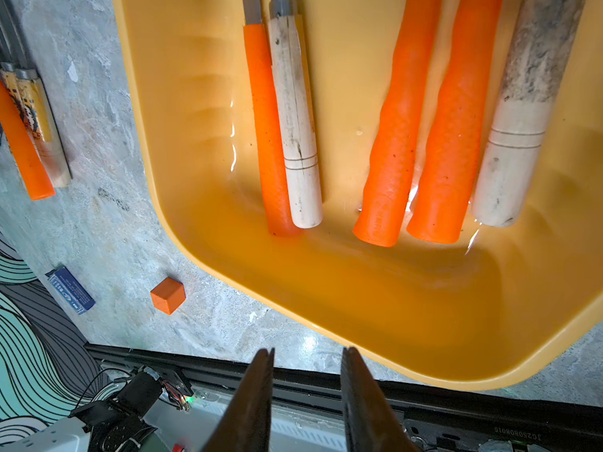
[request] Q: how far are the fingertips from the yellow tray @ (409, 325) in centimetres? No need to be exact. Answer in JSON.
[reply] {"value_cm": 11}
